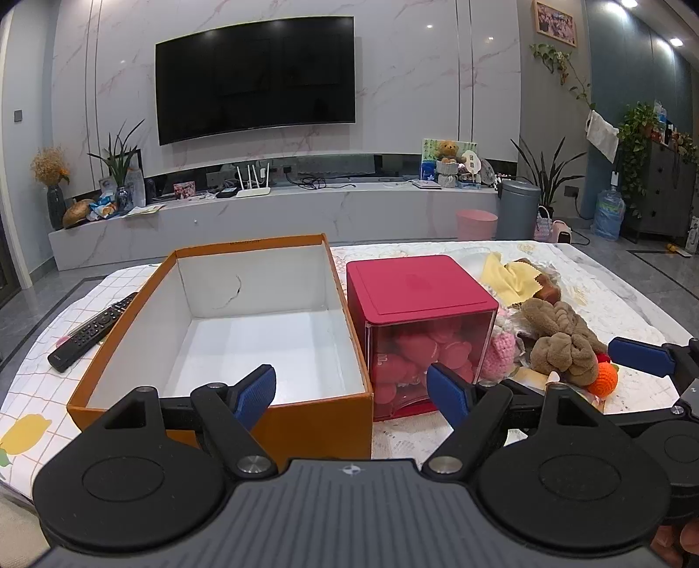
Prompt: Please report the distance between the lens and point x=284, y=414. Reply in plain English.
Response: The z-distance from the camera to point x=284, y=414 is 0.163 meters.

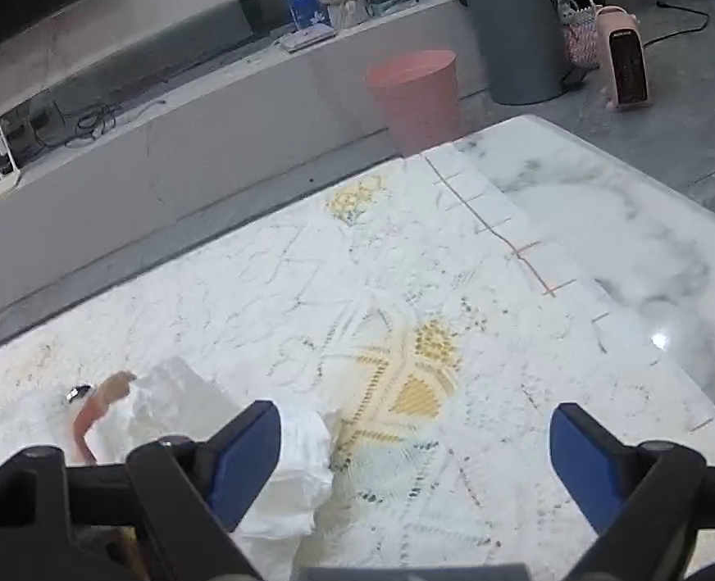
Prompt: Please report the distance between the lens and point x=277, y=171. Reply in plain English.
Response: The z-distance from the camera to point x=277, y=171 is 1.636 meters.

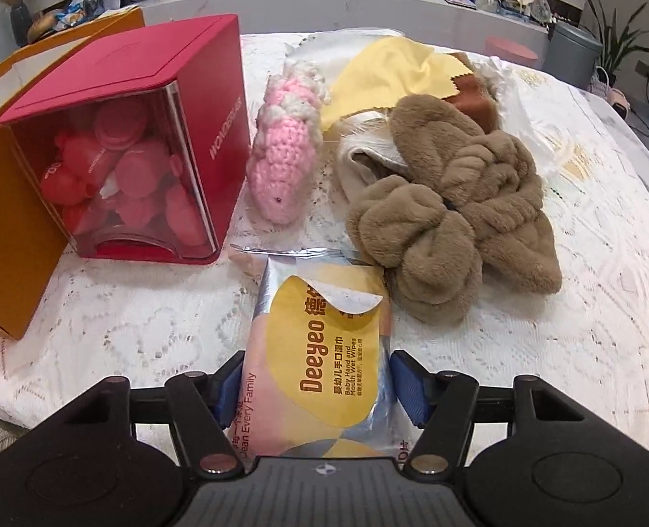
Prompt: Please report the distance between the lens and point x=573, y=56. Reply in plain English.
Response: The z-distance from the camera to point x=573, y=56 is 1.028 meters.

